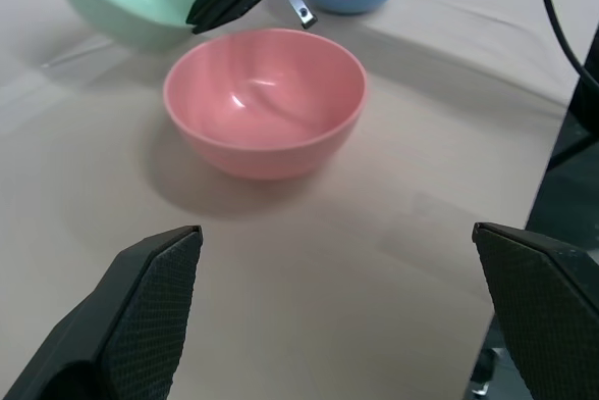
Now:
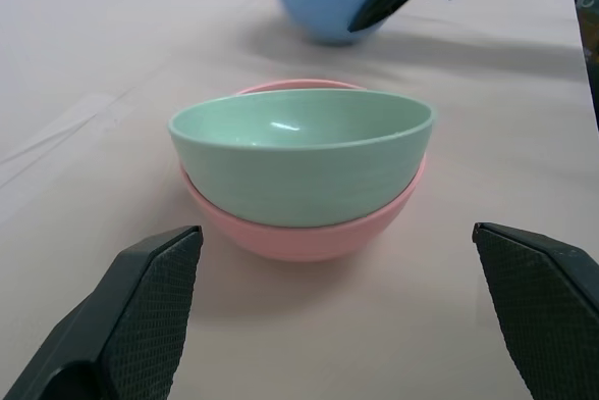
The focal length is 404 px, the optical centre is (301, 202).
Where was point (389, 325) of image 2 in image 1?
[314, 243]
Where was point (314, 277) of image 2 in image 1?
[265, 195]
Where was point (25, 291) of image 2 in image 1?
[37, 167]
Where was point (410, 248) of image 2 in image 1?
[355, 187]
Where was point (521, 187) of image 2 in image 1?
[480, 155]
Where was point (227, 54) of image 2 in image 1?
out of view
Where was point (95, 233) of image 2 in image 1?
[99, 131]
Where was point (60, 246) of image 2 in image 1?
[70, 137]
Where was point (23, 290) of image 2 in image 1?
[36, 166]
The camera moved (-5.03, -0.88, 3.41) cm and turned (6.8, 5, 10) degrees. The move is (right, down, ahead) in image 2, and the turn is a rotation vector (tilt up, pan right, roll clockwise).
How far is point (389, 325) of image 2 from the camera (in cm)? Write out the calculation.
Match in image 1: (314, 243)
Lens distortion: small
Without the rotation = (314, 243) rotated by (-6.8, -5, -10) degrees = (290, 292)
Disparity in x = 290 - 389 = -99 px
Pixels from centre = 290 - 301 = -11 px
Depth = (focal length · move right - pixels from centre · move ahead) / disparity = (404 · (-5.03) - (-11) · 3.41) / (-99) = (-2032.12 - (-37.51)) / (-99) = -1994.61 / (-99) = 20.1 cm
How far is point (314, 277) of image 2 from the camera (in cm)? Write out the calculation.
Match in image 1: (265, 195)
Lens distortion: small
Without the rotation = (265, 195) rotated by (-6.8, -5, -10) degrees = (232, 253)
Disparity in x = 232 - 314 = -82 px
Pixels from centre = 232 - 301 = -69 px
Depth = (focal length · move right - pixels from centre · move ahead) / disparity = (404 · (-5.03) - (-69) · 3.41) / (-82) = (-2032.12 - (-235.29)) / (-82) = -1796.83 / (-82) = 21.9 cm
